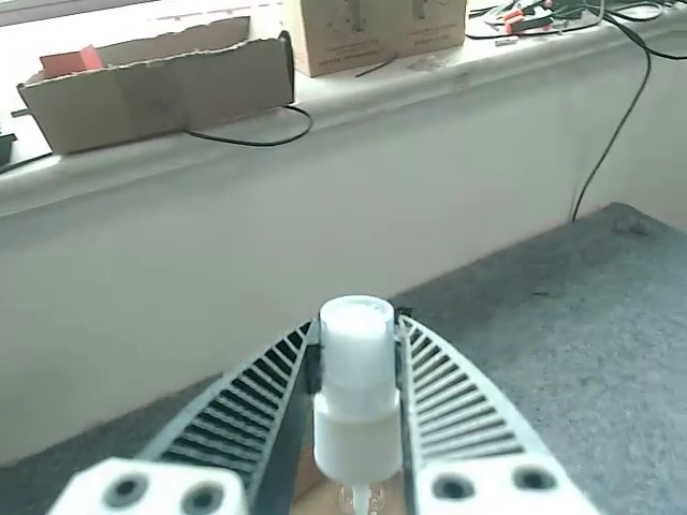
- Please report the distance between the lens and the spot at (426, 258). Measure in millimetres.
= 605
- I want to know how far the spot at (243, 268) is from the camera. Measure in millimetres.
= 485
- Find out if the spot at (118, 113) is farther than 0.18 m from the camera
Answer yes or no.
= yes
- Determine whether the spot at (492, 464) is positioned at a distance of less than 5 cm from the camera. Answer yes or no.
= no
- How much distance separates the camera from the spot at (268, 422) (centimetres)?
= 9.7
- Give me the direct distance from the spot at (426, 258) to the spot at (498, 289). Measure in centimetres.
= 9.5
